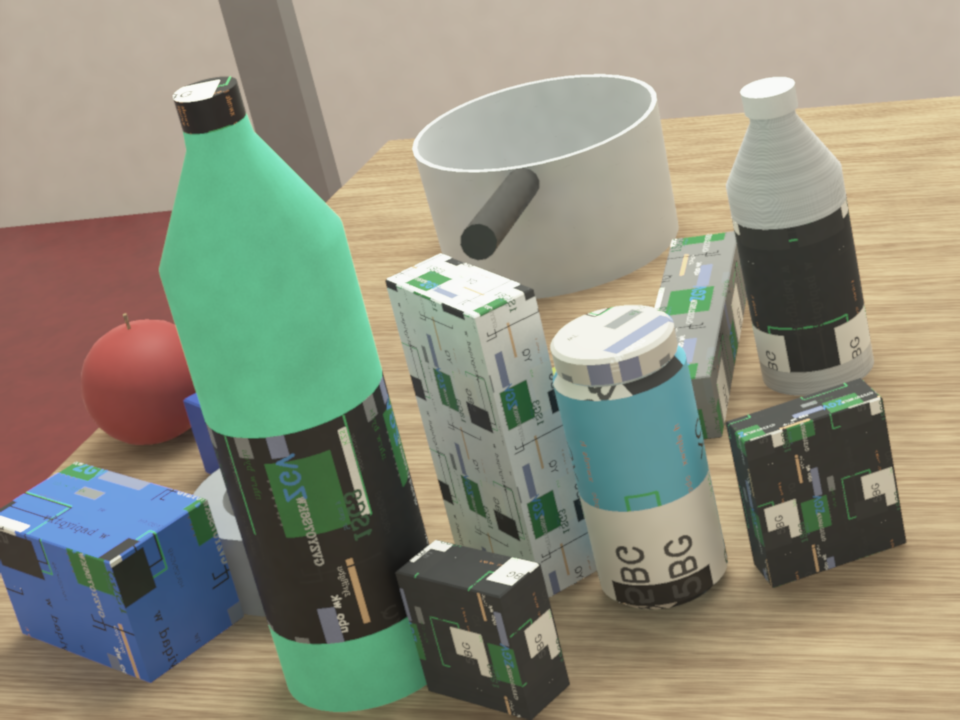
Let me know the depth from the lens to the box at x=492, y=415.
112.0 cm
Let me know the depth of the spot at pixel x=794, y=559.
111.8 cm
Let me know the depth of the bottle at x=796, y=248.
125.7 cm
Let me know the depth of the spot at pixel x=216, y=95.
100.4 cm
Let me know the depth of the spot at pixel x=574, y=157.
146.5 cm
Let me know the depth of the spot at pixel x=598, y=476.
109.7 cm
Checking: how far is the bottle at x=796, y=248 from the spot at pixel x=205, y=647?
39.1 cm
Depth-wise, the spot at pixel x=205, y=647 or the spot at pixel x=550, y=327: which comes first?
the spot at pixel x=205, y=647
